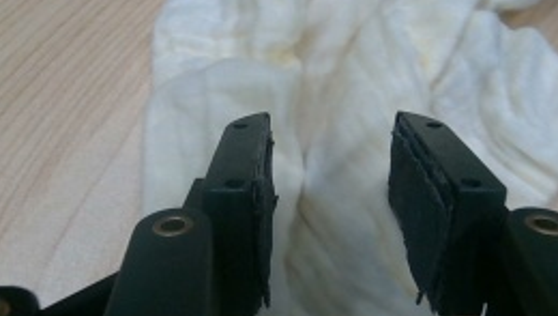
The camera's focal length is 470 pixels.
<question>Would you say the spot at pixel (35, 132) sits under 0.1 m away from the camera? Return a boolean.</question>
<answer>False</answer>
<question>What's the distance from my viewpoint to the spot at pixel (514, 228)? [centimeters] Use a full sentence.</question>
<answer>The distance between the lens and the spot at pixel (514, 228) is 6.8 cm.</answer>
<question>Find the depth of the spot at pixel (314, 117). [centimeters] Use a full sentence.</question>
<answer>The spot at pixel (314, 117) sits 13.2 cm from the camera.</answer>
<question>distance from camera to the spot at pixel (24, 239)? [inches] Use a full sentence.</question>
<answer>From where the picture was taken, the spot at pixel (24, 239) is about 5.2 in away.</answer>
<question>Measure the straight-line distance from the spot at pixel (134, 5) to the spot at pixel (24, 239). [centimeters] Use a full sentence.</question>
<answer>The distance of the spot at pixel (134, 5) from the spot at pixel (24, 239) is about 8.3 cm.</answer>
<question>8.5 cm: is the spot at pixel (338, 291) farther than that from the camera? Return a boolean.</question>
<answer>True</answer>
